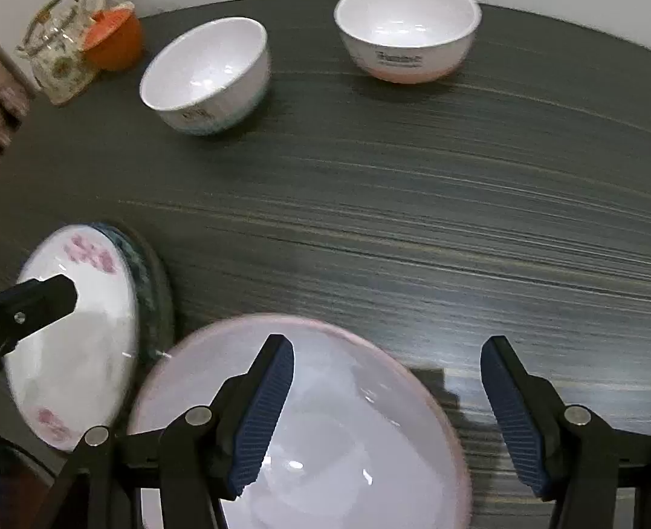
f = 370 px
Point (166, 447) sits 0.070 m from the camera.
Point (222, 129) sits 0.283 m from the camera.
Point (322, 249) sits 0.240 m from the camera.
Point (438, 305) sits 0.213 m from the camera.
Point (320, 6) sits 0.341 m from the camera.
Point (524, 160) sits 0.234 m from the camera.
